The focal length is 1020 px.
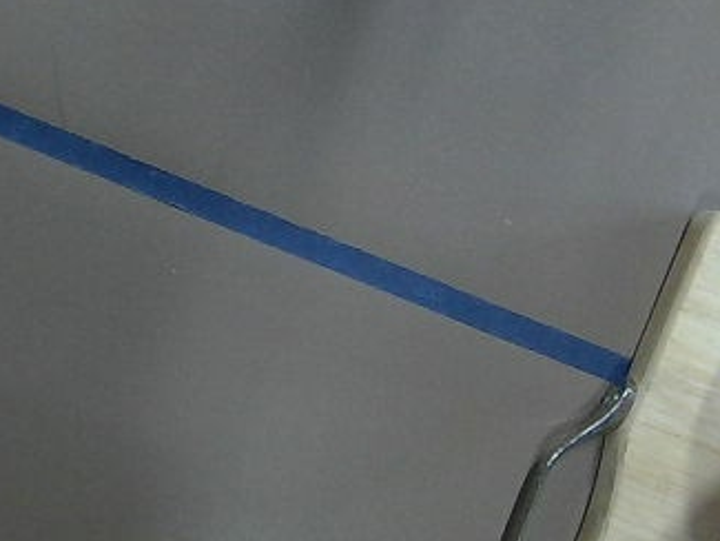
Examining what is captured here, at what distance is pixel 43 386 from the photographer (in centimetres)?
33.3

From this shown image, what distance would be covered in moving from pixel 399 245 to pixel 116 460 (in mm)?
119

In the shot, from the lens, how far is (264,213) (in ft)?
1.115

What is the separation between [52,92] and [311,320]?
11.4 centimetres

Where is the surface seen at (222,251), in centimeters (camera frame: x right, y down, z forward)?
(-4.6, -0.6, 33.9)

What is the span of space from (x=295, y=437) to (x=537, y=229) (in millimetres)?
107

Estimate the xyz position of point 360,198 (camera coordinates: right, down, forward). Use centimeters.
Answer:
(0.0, -2.4, 34.3)

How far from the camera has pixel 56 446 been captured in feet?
1.097

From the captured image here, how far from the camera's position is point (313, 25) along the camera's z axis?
34.0 cm

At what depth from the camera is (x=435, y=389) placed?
0.348 metres

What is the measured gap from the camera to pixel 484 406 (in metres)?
0.350

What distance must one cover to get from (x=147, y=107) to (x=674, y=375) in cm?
19.3

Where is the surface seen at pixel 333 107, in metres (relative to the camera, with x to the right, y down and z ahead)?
(-0.009, -0.054, 0.341)

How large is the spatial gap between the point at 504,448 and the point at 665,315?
69mm

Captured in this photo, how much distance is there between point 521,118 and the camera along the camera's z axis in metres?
0.349

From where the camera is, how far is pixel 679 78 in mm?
354

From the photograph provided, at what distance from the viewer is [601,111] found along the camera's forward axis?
35.2 centimetres

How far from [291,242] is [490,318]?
7.2cm
